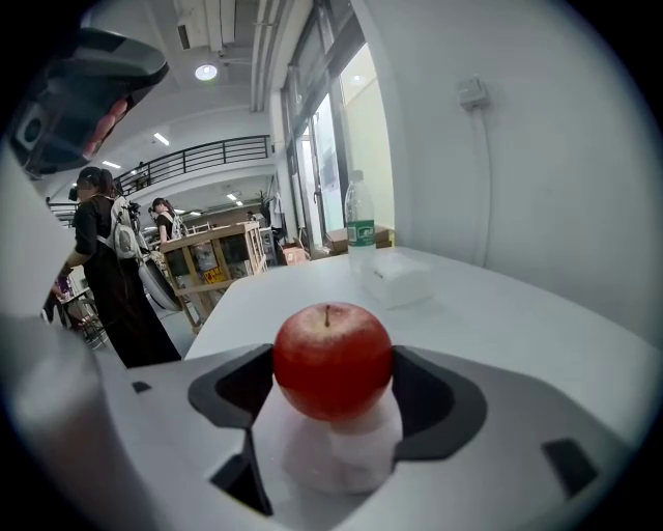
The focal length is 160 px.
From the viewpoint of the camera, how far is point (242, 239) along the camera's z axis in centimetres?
78.4

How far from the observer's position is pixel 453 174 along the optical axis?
36.9 centimetres

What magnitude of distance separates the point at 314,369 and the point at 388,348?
0.164 ft

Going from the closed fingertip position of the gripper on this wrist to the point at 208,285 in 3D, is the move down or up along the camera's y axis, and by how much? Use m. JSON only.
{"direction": "down", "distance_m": 0.060}

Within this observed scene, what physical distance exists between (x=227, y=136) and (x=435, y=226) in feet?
18.316

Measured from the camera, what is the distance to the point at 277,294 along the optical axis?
311mm

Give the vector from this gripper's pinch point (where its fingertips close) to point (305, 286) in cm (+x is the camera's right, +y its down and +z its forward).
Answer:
(-5.3, -1.0, 22.4)

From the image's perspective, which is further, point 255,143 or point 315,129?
point 255,143

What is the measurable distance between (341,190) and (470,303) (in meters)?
1.552

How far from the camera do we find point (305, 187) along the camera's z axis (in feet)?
8.862

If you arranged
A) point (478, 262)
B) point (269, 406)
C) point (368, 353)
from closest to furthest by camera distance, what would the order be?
point (368, 353)
point (269, 406)
point (478, 262)

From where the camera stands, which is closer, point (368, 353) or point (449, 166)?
point (368, 353)

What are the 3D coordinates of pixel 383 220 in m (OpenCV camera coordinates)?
(0.398, -0.365, 1.167)

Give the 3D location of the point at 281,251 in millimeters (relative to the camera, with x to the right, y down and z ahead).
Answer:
(-1074, -319, 3140)

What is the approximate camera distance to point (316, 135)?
5.828 feet

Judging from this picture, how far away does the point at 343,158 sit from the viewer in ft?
4.441

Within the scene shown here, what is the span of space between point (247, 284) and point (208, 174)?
16.464ft

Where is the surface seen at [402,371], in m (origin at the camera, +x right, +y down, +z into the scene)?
(0.042, 0.064, 0.080)

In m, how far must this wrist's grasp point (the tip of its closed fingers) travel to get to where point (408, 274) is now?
0.150

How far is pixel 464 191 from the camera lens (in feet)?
1.163

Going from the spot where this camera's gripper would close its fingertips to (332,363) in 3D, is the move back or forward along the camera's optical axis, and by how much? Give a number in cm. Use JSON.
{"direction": "back", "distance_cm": 3.1}

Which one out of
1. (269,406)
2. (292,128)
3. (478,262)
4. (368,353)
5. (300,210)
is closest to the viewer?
(368,353)

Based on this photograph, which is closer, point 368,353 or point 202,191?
point 368,353

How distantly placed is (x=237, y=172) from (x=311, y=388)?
5163 mm

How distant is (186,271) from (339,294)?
0.993 meters

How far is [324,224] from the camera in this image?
2.176 metres

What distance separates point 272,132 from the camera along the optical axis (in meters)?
3.036
